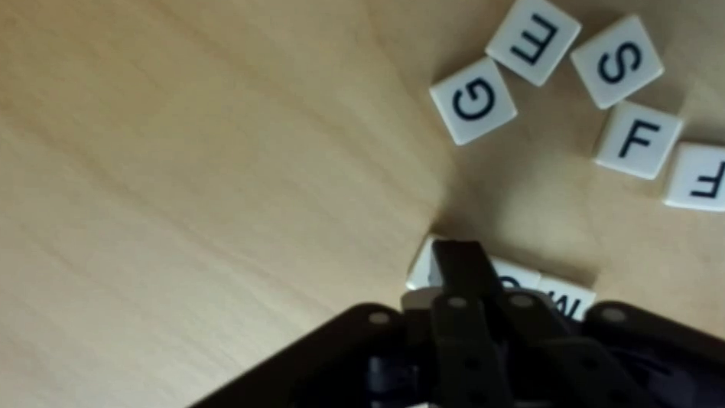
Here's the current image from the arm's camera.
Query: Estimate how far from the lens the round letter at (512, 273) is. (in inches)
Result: 6.8
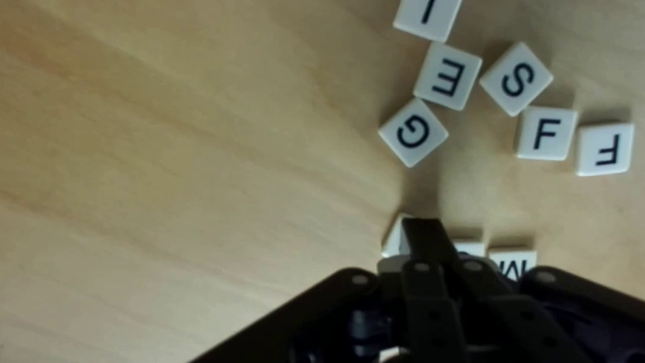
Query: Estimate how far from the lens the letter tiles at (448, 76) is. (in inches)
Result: 5.9
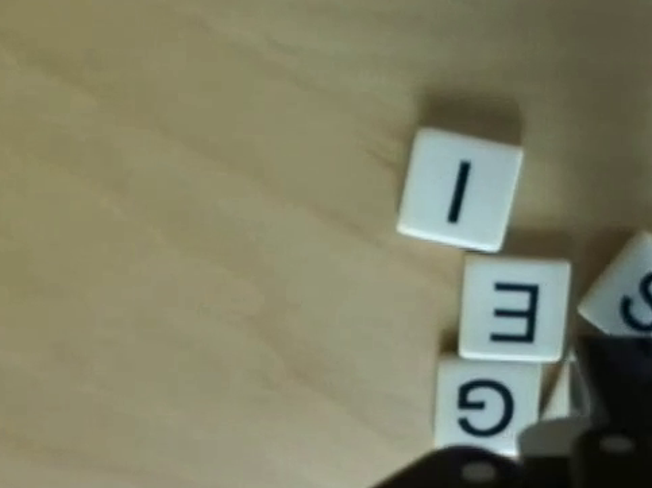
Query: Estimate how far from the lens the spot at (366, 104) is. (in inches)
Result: 6.6
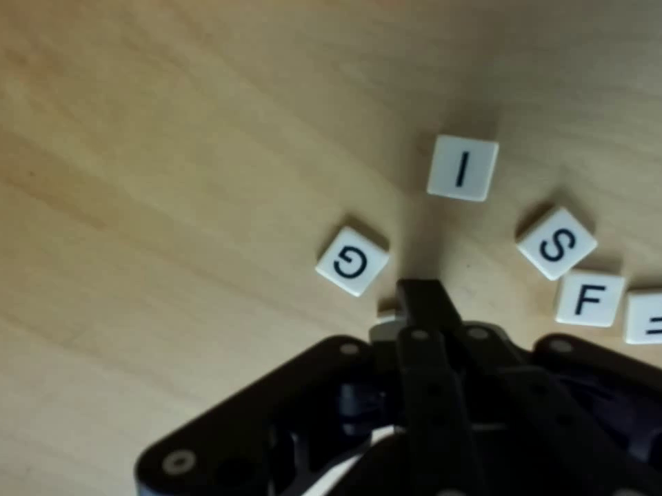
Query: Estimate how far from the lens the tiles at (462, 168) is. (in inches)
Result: 6.1
